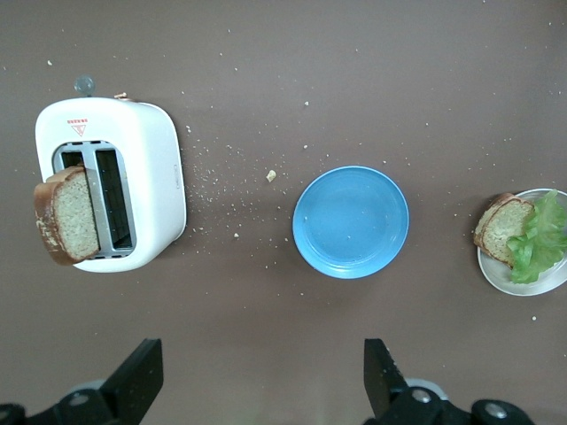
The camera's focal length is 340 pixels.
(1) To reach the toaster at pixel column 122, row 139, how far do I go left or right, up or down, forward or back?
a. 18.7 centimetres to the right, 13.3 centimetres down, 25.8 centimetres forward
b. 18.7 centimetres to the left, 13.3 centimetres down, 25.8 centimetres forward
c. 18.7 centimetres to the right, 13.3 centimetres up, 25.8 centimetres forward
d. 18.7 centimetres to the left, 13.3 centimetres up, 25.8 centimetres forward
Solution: d.
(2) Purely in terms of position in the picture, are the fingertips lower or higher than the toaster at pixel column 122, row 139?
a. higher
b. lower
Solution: b.
